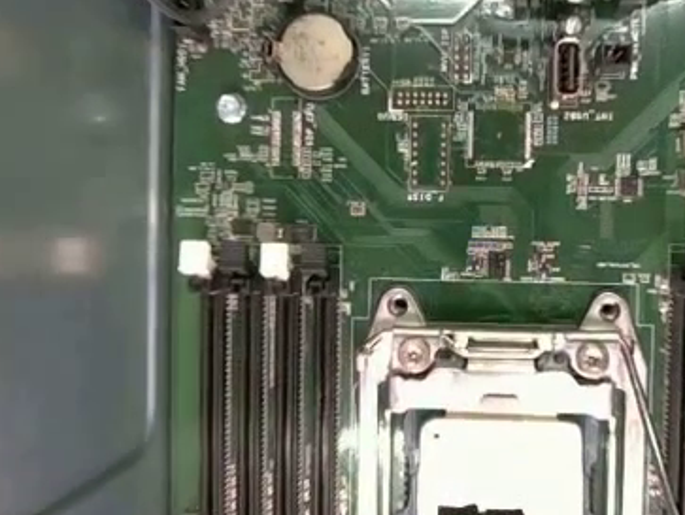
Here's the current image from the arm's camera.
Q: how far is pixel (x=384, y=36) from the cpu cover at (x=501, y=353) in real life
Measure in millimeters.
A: 89 mm
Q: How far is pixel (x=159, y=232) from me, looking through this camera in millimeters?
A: 207 mm
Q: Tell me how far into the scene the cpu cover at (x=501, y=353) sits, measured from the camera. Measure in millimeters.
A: 190 mm
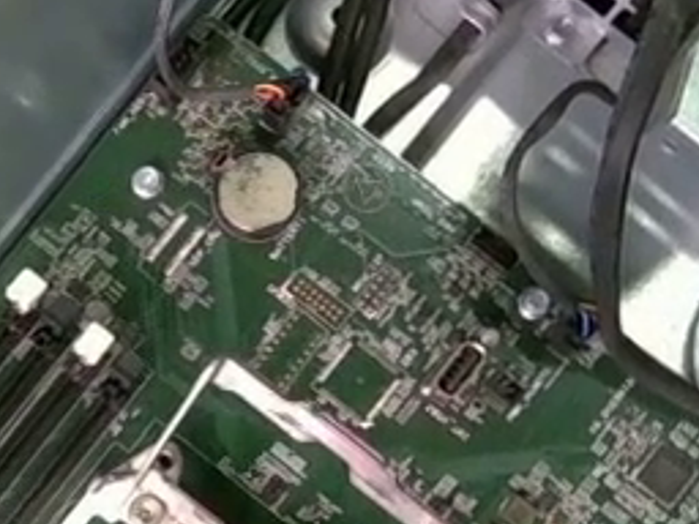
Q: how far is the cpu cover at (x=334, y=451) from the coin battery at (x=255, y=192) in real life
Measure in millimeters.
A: 67 mm
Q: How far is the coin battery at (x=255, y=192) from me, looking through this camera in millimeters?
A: 270 mm
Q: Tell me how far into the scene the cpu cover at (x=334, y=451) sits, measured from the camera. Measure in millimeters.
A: 266 mm
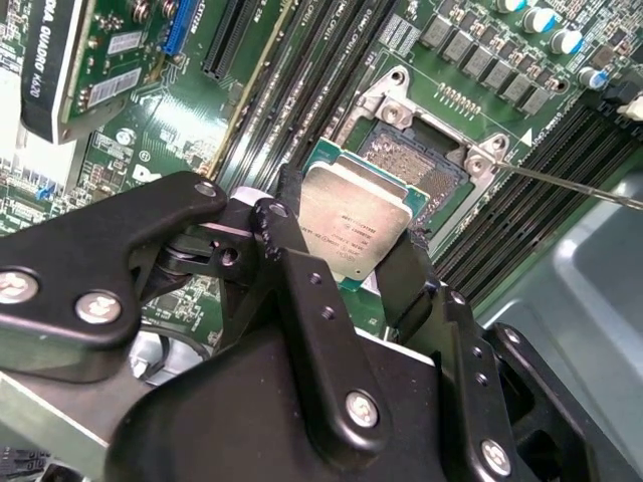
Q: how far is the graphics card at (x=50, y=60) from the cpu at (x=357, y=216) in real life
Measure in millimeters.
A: 100 mm
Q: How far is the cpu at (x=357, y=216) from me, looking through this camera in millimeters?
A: 144 mm
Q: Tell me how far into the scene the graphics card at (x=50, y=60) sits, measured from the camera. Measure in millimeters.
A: 100 mm
